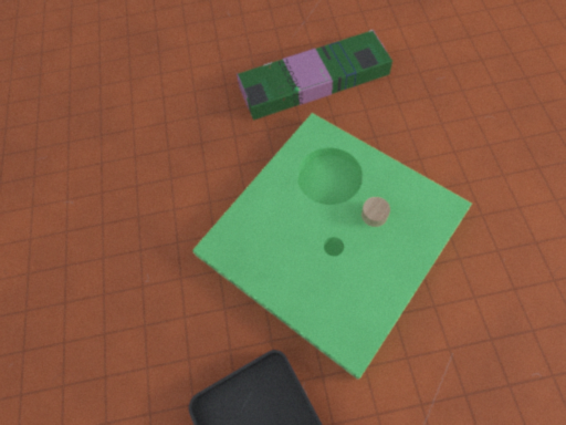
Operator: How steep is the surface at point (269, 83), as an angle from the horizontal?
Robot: 0 deg
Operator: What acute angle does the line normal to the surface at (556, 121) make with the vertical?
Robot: 0 deg
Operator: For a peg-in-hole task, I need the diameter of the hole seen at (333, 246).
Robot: 1.3 centimetres
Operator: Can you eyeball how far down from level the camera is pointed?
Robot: 65 deg
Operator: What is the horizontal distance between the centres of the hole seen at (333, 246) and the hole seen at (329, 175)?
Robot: 5.2 centimetres
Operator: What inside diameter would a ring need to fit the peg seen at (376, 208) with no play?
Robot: 1.7 centimetres
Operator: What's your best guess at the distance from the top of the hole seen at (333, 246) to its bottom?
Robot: 0.7 centimetres
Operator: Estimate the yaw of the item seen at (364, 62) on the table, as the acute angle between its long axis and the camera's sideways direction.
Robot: 20 deg
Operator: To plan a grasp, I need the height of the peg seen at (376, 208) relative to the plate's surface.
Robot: 1.0 centimetres
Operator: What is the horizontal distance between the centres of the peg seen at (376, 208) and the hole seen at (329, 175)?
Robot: 4.2 centimetres
